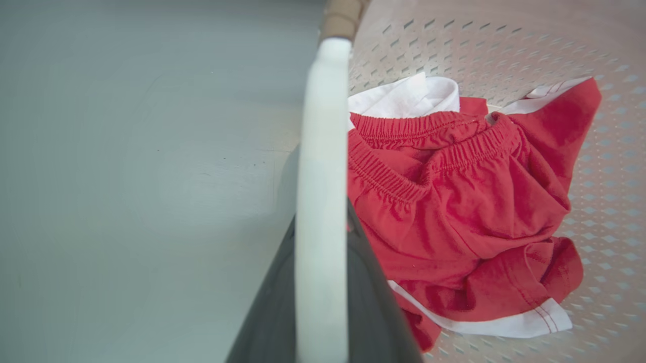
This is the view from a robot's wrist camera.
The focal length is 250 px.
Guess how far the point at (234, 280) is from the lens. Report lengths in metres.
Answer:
0.205 m
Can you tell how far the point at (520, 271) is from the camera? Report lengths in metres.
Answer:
0.181 m
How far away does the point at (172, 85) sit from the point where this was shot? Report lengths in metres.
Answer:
0.193 m
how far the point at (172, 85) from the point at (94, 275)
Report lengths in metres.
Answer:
0.163 m
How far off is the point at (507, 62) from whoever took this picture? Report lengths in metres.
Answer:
0.171 m
